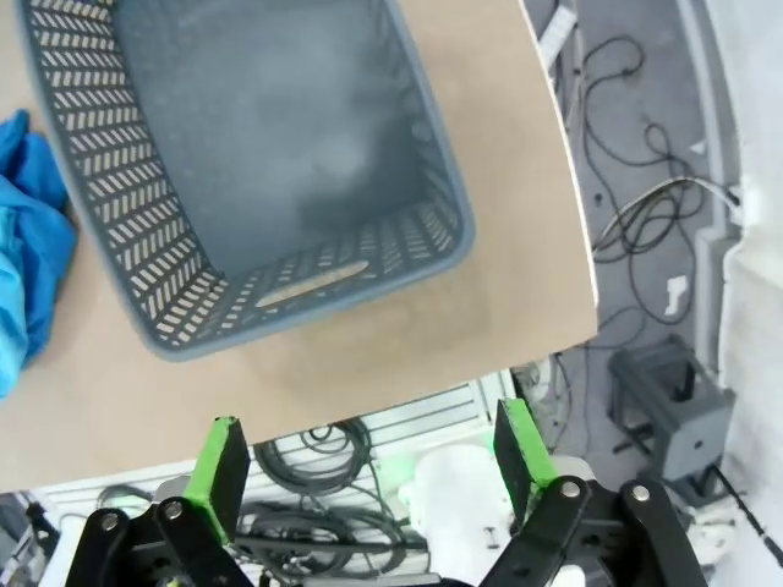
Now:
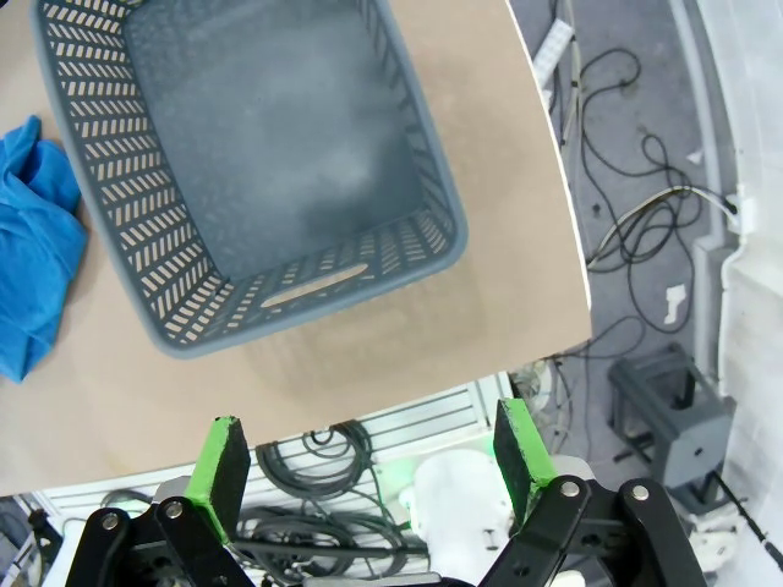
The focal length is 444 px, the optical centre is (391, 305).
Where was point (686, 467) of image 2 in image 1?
[686, 460]
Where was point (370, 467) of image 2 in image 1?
[369, 462]
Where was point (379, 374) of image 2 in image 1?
[380, 372]
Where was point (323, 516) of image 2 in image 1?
[322, 511]
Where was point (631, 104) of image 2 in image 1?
[634, 93]
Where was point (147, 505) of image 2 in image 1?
[145, 503]
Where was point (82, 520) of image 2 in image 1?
[80, 517]
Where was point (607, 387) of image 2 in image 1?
[607, 377]
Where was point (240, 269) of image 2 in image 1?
[234, 264]
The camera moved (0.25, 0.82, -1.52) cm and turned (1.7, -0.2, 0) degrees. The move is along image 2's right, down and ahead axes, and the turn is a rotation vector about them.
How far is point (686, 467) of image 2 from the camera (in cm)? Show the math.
Same point in image 1: (686, 460)
Lens distortion: too large to triangulate
Depth ≈ 116.2 cm
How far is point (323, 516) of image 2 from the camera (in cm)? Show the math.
Same point in image 1: (322, 511)
Lens distortion: too large to triangulate
Depth ≈ 68.7 cm
